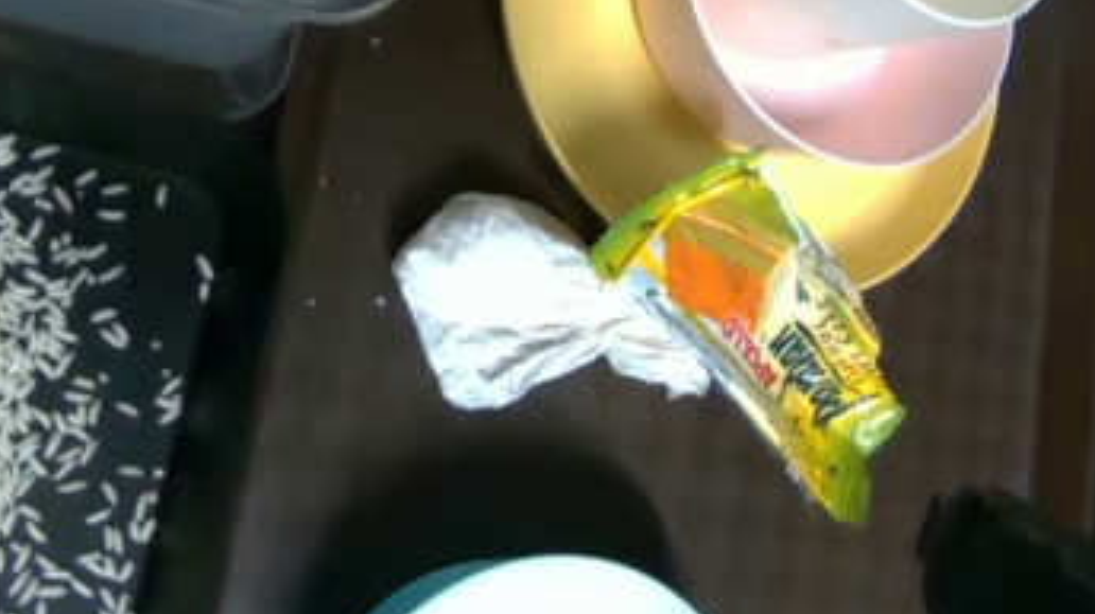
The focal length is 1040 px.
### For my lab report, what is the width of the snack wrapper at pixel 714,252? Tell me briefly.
I'd put it at 48 millimeters.

